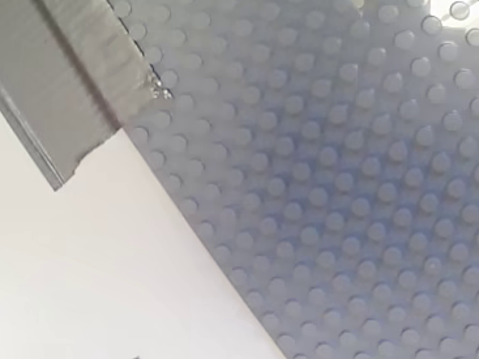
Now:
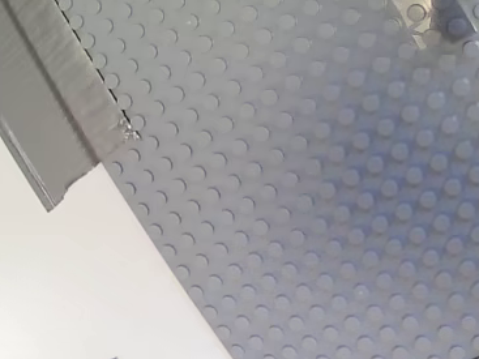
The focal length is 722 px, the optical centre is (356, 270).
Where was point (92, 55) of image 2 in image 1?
[113, 2]
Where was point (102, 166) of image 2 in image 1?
[123, 132]
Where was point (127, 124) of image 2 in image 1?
[156, 81]
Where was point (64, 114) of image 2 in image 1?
[77, 73]
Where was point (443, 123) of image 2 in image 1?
out of view
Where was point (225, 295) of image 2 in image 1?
[274, 277]
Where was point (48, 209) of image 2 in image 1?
[56, 187]
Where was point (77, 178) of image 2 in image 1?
[92, 148]
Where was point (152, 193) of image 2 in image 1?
[186, 162]
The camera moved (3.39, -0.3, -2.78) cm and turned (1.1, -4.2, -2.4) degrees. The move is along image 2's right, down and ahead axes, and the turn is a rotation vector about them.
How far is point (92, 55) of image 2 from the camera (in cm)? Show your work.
In image 1: (113, 2)
Lens distortion: too large to triangulate
Depth ≈ 20.3 cm
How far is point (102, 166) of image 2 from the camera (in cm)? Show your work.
In image 1: (123, 132)
Lens distortion: too large to triangulate
Depth ≈ 21.9 cm
